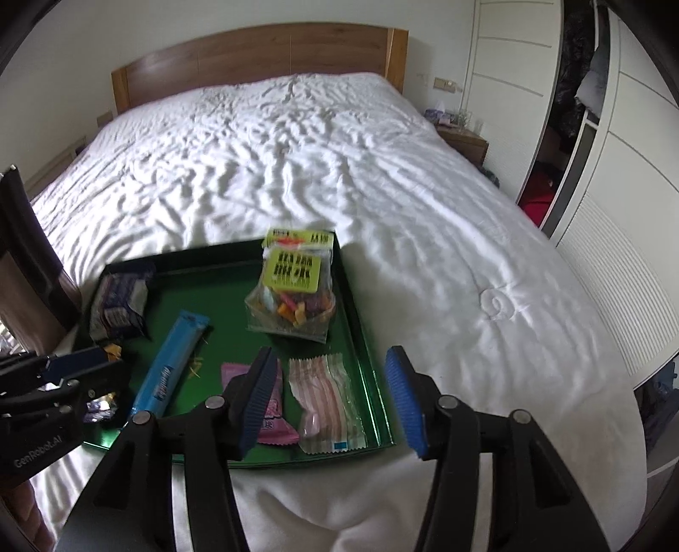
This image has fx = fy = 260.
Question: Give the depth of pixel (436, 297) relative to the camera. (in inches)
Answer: 9.8 in

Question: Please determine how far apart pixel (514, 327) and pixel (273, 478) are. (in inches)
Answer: 10.2 in

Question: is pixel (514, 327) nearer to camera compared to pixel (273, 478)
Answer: no

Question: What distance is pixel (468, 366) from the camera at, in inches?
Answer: 7.8 in

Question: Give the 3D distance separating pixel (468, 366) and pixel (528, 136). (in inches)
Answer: 53.1 in

